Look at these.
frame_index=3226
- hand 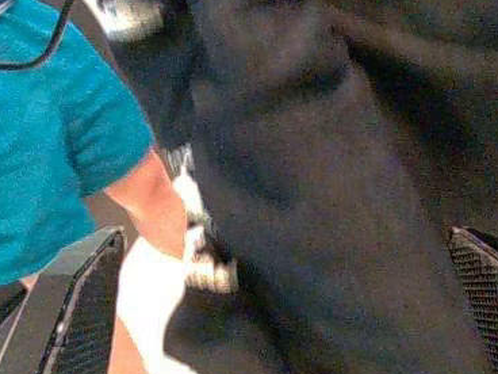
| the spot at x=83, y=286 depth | 88 millimeters |
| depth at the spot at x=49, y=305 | 83 millimeters |
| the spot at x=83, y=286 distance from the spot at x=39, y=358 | 15 millimeters |
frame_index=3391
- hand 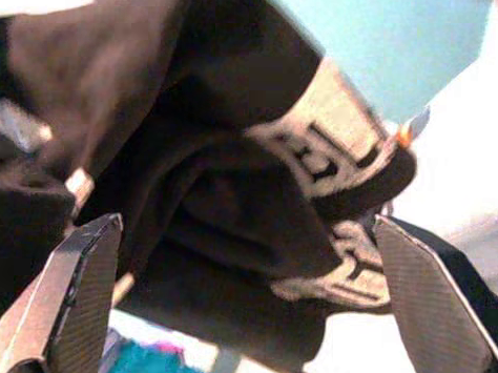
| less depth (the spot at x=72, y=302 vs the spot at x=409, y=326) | the spot at x=72, y=302 |
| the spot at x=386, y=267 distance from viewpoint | 117 millimeters |
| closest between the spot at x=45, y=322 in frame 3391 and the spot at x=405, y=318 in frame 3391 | the spot at x=45, y=322 in frame 3391 |
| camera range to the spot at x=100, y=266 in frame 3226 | 96 millimeters |
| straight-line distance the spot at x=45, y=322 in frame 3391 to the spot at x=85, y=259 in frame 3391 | 16 millimeters |
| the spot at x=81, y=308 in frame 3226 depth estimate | 85 millimeters |
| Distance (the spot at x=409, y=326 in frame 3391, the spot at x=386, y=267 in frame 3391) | 18 millimeters |
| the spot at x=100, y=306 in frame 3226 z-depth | 94 millimeters |
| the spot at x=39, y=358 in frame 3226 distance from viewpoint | 74 millimeters |
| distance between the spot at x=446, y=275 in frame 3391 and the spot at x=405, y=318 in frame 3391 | 25 millimeters |
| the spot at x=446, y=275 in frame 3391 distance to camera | 85 millimeters |
